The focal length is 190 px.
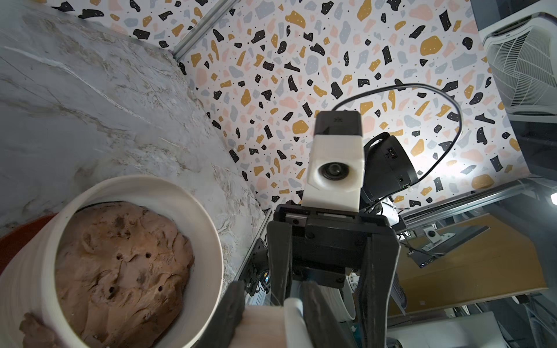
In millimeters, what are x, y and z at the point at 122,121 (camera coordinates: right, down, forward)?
(-351, -129, 450)

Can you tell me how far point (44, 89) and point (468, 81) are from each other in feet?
3.62

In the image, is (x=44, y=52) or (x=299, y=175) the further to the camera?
(x=299, y=175)

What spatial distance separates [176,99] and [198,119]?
0.09 metres

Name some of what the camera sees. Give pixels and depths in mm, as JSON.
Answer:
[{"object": "brown soil mound", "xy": [120, 271], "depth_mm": 239}]

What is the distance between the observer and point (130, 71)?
0.53m

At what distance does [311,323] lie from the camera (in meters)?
0.07

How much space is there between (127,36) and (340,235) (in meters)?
0.77

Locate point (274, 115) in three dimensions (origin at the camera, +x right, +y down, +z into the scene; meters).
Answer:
(-0.004, -0.246, 0.790)

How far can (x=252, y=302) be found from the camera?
0.58 metres

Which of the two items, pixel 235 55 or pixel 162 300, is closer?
pixel 162 300

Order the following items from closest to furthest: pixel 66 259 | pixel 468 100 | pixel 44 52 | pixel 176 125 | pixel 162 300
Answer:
1. pixel 66 259
2. pixel 162 300
3. pixel 44 52
4. pixel 176 125
5. pixel 468 100

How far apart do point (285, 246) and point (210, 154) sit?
595mm

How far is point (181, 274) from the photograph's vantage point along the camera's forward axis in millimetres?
310

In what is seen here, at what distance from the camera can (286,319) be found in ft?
0.24

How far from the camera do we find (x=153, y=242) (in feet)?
0.95

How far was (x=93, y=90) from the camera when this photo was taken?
420 millimetres

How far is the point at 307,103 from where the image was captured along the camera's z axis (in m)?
0.76
